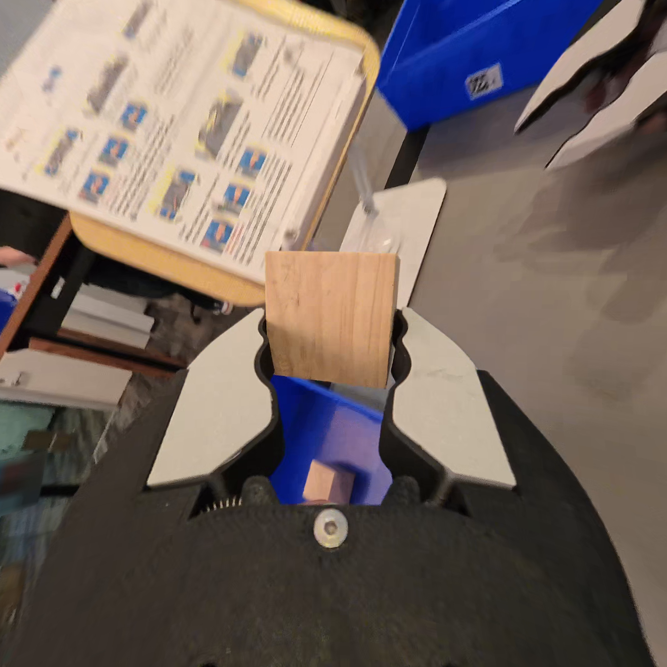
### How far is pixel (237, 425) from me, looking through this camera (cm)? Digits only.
7.1

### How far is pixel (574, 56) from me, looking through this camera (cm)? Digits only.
22.5

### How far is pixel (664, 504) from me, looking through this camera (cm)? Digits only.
18.6

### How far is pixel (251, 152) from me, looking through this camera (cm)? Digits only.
29.2

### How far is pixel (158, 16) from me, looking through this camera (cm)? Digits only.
31.0

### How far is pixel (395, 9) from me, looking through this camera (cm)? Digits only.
226.4

